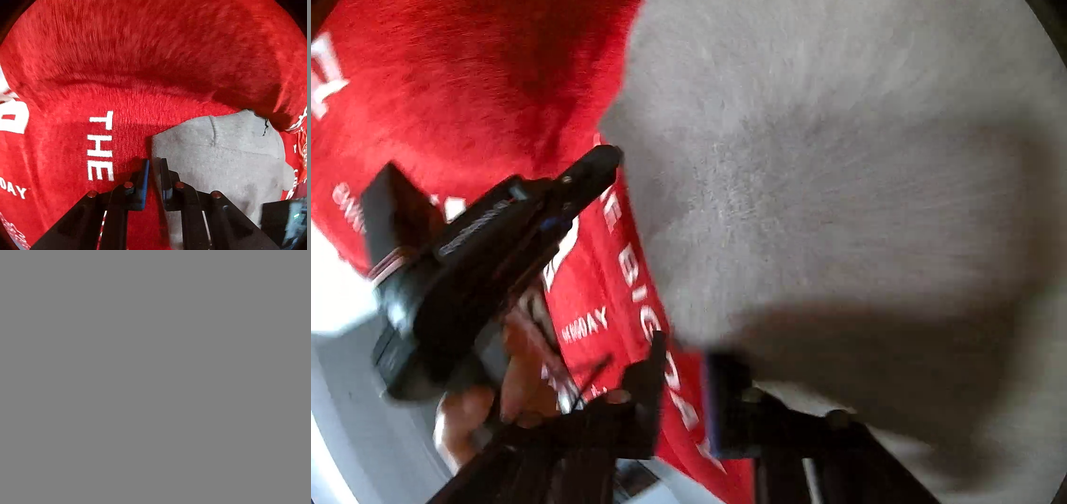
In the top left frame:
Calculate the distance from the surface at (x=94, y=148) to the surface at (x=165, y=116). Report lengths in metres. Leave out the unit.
0.107

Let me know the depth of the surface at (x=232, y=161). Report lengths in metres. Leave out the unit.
0.156

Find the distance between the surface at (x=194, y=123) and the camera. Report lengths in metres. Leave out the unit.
0.163

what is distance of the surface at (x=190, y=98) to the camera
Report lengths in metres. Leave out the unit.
0.173

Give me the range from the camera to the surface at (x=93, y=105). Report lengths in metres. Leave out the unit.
0.153

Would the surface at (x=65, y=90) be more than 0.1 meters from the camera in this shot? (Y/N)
Y.

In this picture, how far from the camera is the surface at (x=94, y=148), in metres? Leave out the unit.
0.143

